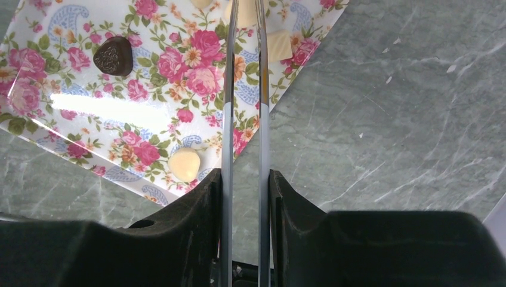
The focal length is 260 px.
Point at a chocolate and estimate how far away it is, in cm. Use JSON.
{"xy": [113, 57], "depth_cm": 21.8}
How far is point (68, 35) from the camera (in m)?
0.221
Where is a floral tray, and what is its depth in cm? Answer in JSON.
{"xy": [113, 122], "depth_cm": 25.1}
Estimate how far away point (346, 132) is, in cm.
29.6
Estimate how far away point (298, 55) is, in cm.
25.1
